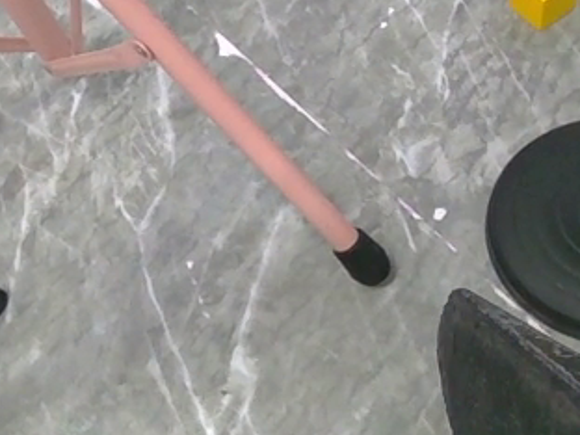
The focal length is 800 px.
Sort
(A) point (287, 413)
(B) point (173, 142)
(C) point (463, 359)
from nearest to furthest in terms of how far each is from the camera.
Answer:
(C) point (463, 359) → (A) point (287, 413) → (B) point (173, 142)

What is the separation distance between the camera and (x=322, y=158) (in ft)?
1.398

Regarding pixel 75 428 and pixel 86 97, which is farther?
pixel 86 97

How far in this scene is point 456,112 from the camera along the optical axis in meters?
0.423

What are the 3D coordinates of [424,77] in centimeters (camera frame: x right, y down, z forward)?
(7.2, -7.6, 43.7)

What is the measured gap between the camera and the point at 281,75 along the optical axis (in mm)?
454

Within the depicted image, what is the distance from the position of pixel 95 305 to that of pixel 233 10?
0.195m

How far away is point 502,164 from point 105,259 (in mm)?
210

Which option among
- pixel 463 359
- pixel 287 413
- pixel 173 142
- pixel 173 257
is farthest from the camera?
pixel 173 142

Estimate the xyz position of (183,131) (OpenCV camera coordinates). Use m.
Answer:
(-0.061, -0.049, 0.450)

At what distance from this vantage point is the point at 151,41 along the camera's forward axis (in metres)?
0.309

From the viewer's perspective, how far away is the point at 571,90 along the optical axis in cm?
41.7

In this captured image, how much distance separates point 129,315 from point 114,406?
4.6 cm

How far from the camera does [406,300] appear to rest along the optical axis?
1.263 ft

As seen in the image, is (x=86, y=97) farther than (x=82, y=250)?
Yes

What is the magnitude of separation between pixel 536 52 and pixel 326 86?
11.2 centimetres

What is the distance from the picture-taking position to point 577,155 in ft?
1.267

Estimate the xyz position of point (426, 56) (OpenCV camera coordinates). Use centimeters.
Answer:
(7.4, -8.8, 44.2)

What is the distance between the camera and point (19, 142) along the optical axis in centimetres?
46.8

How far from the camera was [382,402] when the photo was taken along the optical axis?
36.7 centimetres

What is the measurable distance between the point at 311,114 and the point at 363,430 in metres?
0.171

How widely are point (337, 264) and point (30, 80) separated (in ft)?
0.754
